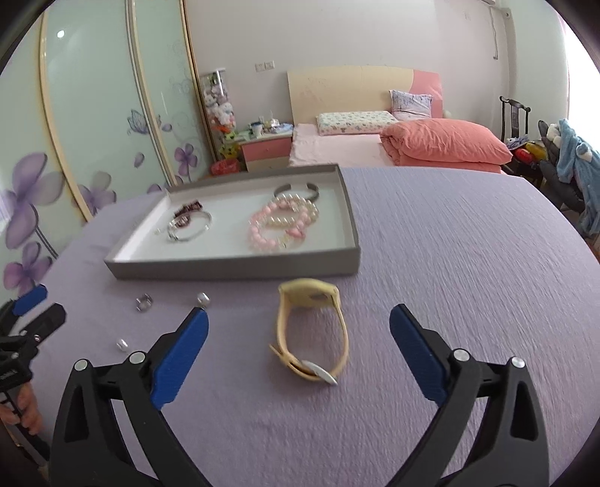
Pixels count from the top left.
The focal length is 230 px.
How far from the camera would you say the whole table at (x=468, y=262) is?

Around 20 cm.

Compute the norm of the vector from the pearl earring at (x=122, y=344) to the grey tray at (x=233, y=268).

About 15 cm, straight-line.

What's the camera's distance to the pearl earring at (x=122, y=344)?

Depth: 16 cm.

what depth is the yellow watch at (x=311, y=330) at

Approximately 18 cm.

